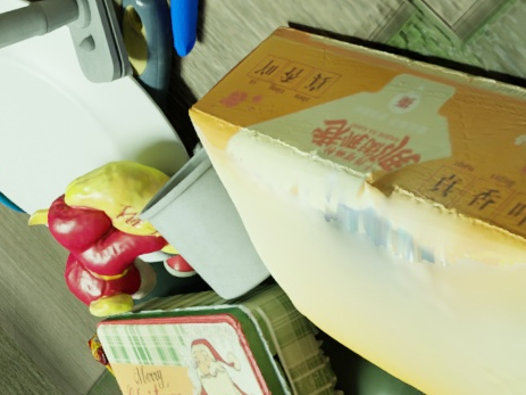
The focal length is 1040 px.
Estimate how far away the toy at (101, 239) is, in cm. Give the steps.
Edges: (55, 239), (167, 175)
Real span ≈ 8.2 cm
Span in the image = √((167 − 55)² + (239 − 175)²) = 129 px
Distance = focal length × real span / span in the image = 1040 × 8.2 / 129 = 66.1 cm
